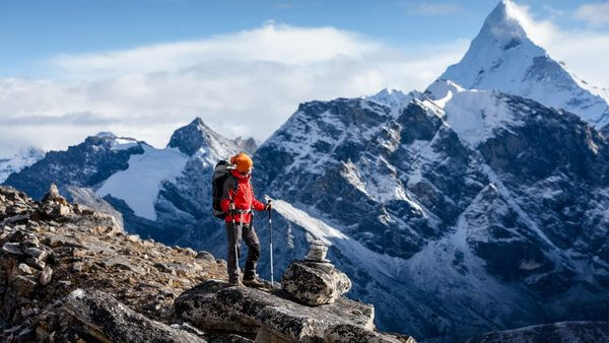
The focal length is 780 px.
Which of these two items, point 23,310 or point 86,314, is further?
point 23,310

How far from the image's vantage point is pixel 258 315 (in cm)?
1916

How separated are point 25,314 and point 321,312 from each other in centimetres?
849

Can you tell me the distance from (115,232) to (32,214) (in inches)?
132

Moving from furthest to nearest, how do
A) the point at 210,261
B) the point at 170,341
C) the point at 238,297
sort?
the point at 210,261
the point at 238,297
the point at 170,341

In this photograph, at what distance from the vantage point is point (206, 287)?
72.3 ft

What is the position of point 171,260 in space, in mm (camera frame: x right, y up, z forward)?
(-5128, -3412, 30141)

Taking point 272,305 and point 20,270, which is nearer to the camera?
point 272,305

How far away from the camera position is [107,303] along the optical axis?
17.8 m

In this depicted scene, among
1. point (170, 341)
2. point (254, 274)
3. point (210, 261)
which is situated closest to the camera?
point (170, 341)

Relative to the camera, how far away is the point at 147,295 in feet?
75.1

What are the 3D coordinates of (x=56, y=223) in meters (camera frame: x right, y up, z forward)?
(-9.91, -2.09, 31.33)

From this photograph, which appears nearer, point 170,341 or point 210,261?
point 170,341

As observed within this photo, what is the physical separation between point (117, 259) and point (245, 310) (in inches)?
291

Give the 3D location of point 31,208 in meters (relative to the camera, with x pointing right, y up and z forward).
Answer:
(-12.10, -1.65, 34.84)

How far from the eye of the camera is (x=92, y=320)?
1777cm

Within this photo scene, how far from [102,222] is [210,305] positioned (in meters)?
13.9

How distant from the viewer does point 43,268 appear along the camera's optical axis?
24.4m

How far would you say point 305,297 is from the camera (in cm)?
2208

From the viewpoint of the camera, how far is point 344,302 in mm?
23562

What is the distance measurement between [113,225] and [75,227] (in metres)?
2.27

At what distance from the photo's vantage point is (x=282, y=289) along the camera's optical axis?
22.7 metres

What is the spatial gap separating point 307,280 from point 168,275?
6.32 metres
